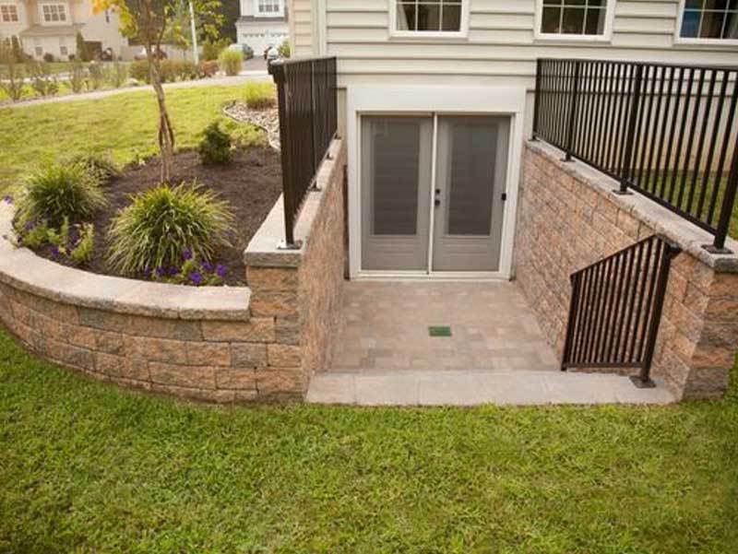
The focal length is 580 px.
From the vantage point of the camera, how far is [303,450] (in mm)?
3350

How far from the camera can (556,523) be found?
2852mm

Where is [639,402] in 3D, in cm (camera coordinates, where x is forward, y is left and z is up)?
(377, -176, -82)

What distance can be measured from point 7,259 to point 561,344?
501 centimetres

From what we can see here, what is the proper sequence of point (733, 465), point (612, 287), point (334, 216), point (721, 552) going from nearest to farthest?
point (721, 552) → point (733, 465) → point (612, 287) → point (334, 216)

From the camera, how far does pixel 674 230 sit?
3848mm

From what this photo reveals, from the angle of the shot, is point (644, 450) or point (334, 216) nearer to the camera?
point (644, 450)

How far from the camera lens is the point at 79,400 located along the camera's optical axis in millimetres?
3760

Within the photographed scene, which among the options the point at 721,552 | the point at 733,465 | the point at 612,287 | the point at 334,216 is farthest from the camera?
the point at 334,216

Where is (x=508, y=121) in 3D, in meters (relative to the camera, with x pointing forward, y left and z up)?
(7.27, -1.75, 1.96)

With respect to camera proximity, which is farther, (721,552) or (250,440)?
(250,440)

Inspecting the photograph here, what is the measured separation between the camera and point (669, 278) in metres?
3.88

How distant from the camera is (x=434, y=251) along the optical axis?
307 inches

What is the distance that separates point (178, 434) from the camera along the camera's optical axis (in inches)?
137

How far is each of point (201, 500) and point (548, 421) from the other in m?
2.06

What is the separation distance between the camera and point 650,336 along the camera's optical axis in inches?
156

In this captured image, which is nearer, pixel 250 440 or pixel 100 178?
pixel 250 440

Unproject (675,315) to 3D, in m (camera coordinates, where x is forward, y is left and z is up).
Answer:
(3.81, -2.02, -0.25)

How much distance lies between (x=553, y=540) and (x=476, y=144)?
550 centimetres

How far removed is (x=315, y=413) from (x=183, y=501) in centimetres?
95

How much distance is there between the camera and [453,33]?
6934mm

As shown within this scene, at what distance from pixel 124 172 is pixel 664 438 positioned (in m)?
6.73

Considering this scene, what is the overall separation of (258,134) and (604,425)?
26.1 ft
